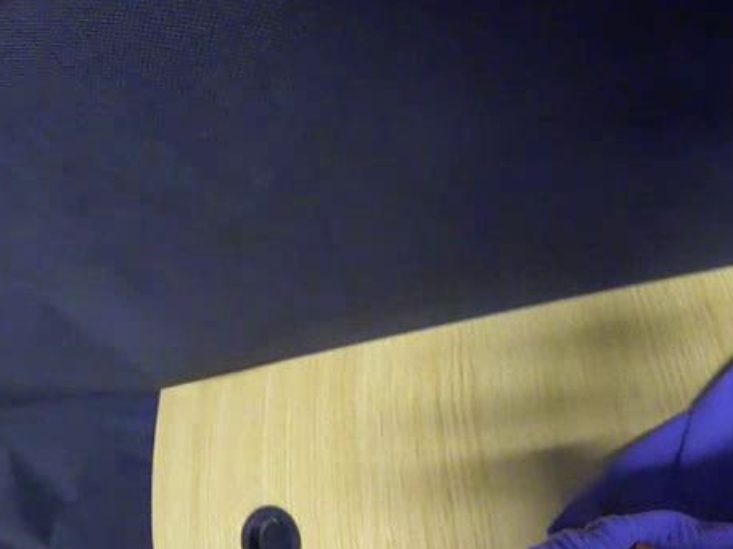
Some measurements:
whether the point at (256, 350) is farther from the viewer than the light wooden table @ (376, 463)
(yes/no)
yes
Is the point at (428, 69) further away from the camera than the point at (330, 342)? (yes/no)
no
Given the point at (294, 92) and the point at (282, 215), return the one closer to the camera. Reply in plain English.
The nearer one is the point at (294, 92).
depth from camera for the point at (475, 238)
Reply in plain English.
About 0.254 meters.
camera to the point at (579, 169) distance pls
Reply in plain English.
Roughly 0.205 meters from the viewpoint.
